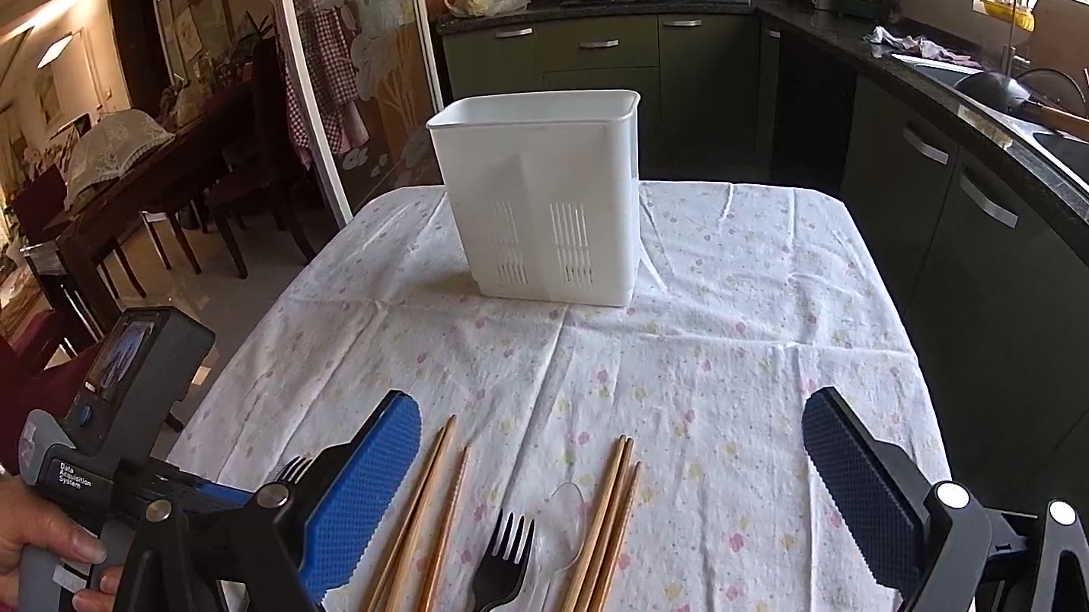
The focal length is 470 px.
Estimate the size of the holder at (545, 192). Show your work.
Physical span ≈ 16.4 cm
Edge pixels: (533, 92), (534, 300)
Apparent span = √((534 − 533)² + (300 − 92)²) = 208 px
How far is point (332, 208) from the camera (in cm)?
112.8
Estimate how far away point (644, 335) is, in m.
0.344
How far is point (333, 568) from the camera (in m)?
0.063
